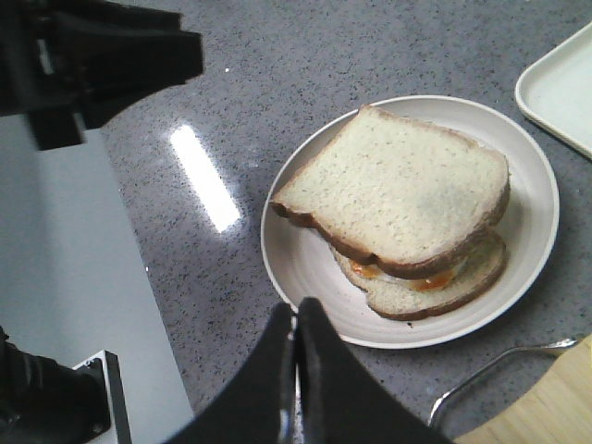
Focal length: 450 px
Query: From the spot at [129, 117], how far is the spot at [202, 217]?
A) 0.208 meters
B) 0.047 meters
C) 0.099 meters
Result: A)
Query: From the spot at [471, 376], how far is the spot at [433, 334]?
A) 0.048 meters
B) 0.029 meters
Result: B)
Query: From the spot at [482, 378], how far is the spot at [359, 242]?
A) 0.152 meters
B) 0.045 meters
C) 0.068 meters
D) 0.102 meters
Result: D)
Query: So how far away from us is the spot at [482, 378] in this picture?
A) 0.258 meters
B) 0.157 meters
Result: A)
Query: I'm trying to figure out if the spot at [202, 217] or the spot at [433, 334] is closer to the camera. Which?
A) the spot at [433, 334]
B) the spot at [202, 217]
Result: A)
